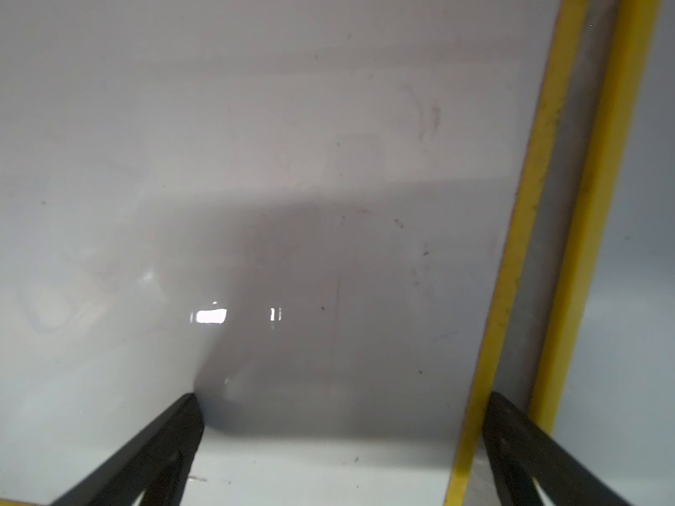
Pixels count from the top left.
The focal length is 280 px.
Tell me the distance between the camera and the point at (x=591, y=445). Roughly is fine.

0.10 meters

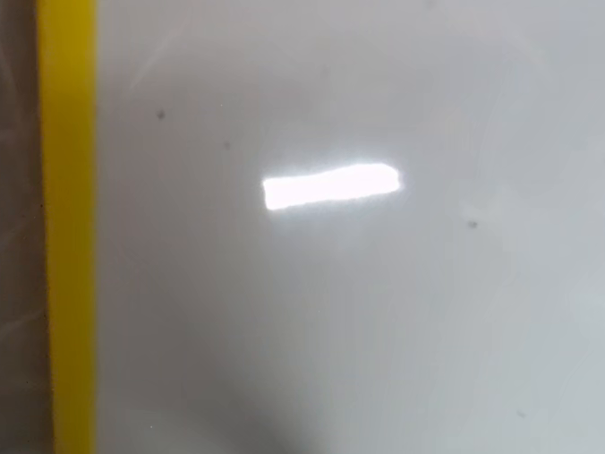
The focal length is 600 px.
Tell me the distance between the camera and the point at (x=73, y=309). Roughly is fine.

0.07 meters

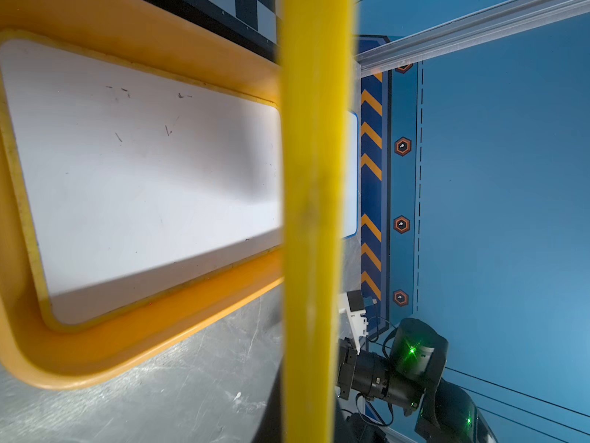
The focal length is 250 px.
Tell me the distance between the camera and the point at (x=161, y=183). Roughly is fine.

0.26 meters

